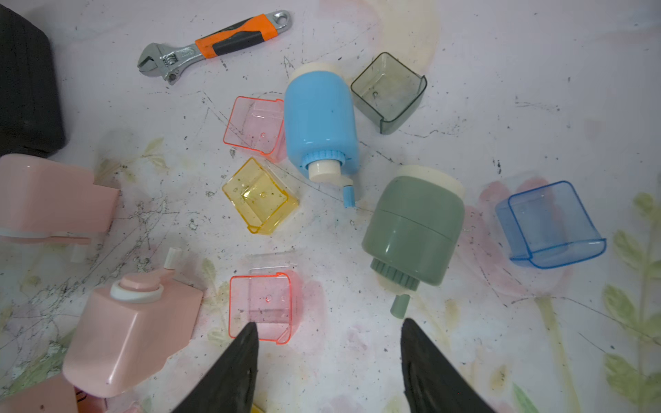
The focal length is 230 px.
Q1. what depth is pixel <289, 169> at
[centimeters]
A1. about 25.5 cm

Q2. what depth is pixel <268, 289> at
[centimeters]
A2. about 23.8 cm

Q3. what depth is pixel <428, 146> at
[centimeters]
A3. about 23.5 cm

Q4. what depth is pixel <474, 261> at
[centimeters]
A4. about 21.2 cm

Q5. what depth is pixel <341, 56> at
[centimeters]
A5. about 26.5 cm

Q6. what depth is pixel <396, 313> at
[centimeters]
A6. about 18.9 cm

